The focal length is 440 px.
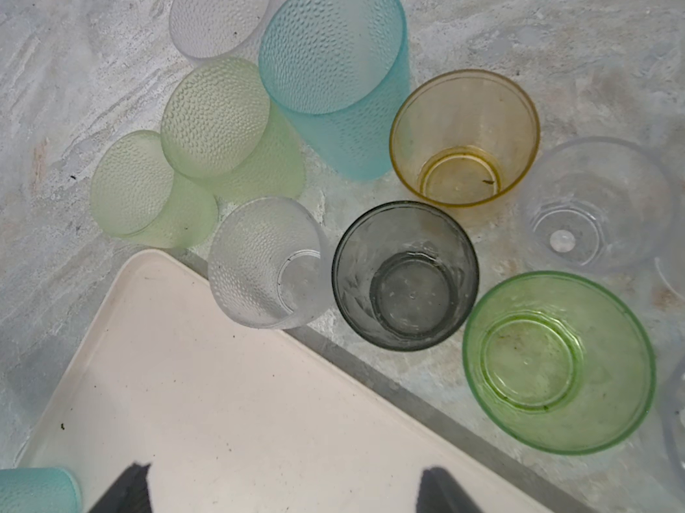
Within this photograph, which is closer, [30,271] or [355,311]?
[355,311]

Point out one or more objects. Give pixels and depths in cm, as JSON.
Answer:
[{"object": "smoky grey tumbler", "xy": [406, 274], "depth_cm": 30.4}]

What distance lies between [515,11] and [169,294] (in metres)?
0.329

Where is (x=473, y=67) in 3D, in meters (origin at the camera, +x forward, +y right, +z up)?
(0.329, 0.092, 0.130)

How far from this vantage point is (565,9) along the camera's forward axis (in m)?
0.322

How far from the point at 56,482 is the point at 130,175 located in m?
0.229

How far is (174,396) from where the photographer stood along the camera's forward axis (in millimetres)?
325

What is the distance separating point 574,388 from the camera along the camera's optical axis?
0.272 metres

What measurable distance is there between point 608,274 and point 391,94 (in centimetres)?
16.6

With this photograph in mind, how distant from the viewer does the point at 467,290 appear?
234 mm

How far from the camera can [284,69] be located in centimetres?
23.9

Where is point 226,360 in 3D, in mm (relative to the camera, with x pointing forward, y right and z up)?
(322, -89, -73)

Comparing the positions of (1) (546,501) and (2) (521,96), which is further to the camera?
(1) (546,501)

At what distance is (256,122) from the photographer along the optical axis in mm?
246

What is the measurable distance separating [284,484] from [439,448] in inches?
4.10

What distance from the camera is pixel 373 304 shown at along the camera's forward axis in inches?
11.93

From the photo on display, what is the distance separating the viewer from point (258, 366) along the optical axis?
315mm

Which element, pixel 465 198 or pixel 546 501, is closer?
pixel 546 501
